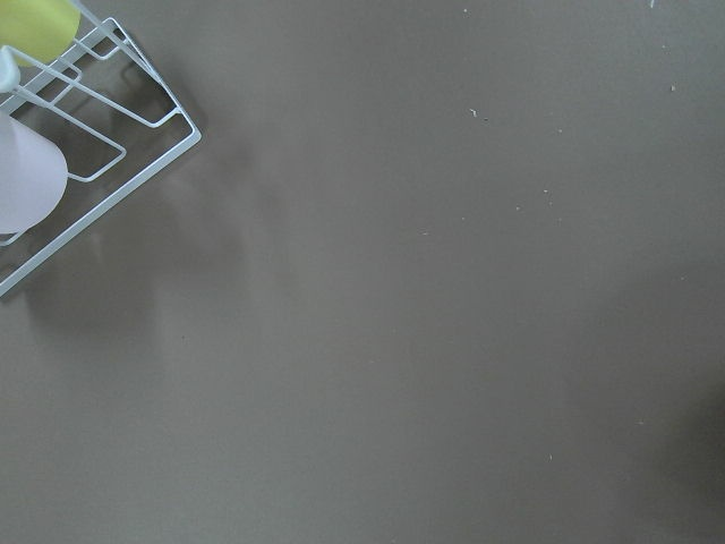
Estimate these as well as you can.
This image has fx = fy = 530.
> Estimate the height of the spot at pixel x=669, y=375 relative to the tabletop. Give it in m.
0.00
